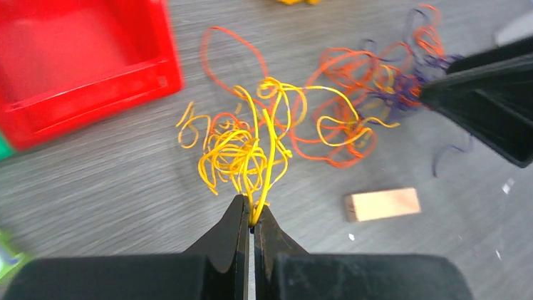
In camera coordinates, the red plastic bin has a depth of 9.6 inches.
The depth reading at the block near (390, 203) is 11.4 inches.
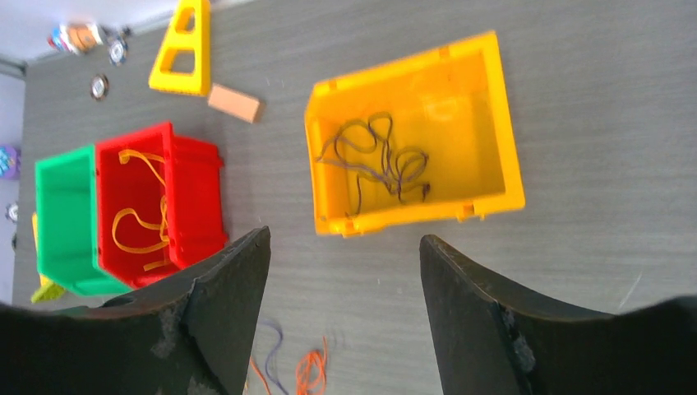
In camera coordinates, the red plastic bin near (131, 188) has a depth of 16.8 inches.
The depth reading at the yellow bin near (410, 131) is 13.1 inches.
